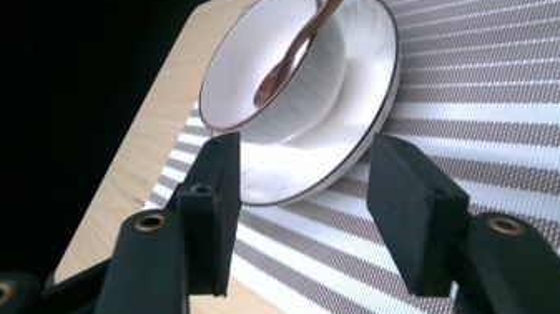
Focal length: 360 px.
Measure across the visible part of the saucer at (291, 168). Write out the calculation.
Physical size ≈ 14.8 cm
Opposite edges: (259, 205), (395, 22)
Size in the image = √((395 - 259)² + (205 - 22)²) = 228 px
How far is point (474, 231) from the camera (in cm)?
6.5
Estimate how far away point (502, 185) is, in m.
0.17
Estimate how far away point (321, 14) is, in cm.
19.2
